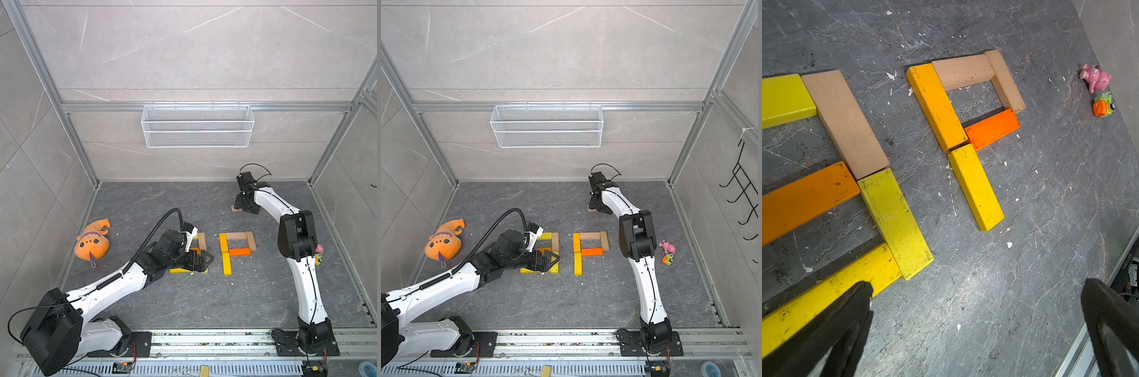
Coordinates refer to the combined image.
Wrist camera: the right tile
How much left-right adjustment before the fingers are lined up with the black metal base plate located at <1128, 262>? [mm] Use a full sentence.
The off-center distance of the black metal base plate located at <1128, 262> from the gripper centerline is 270 mm right.
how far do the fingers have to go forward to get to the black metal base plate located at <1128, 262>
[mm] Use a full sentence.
In the gripper's forward direction, the gap from the tips to the black metal base plate located at <1128, 262> measures 218 mm.
